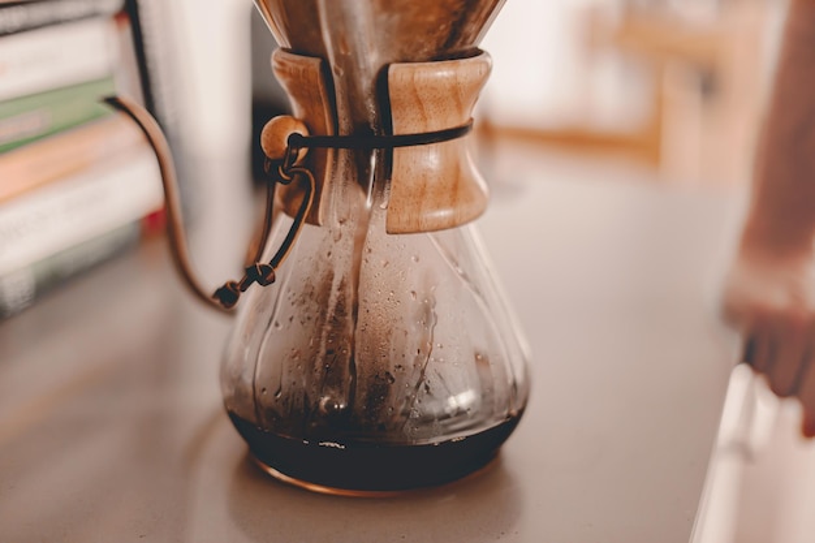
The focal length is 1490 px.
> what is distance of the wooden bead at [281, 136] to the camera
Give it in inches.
23.7 in
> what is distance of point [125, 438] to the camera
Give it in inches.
27.3 in
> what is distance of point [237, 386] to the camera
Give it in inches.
25.0 in
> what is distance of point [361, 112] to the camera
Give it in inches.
23.6 in
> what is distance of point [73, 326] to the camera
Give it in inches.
32.4 in
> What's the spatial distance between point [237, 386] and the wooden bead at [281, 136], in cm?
11.1 cm
